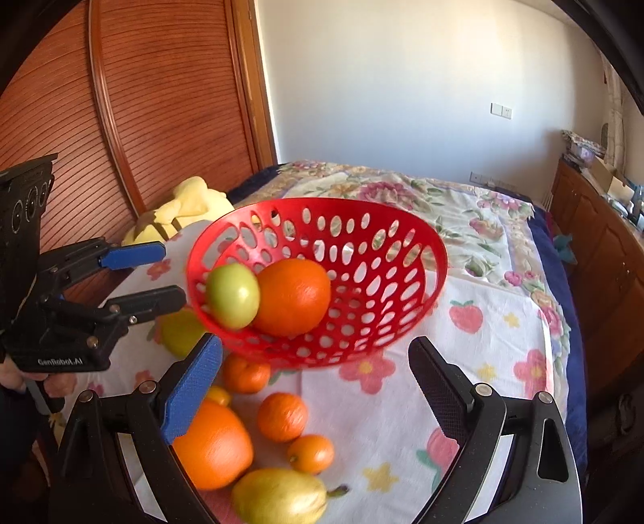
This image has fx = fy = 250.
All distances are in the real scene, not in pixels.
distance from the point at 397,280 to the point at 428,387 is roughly 18.5 cm
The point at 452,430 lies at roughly 6.3 cm from the camera.
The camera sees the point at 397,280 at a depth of 26.2 cm.
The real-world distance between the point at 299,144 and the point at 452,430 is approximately 236.7 cm.
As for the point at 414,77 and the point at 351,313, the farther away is the point at 414,77.
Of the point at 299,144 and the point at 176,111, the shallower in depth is the point at 176,111.
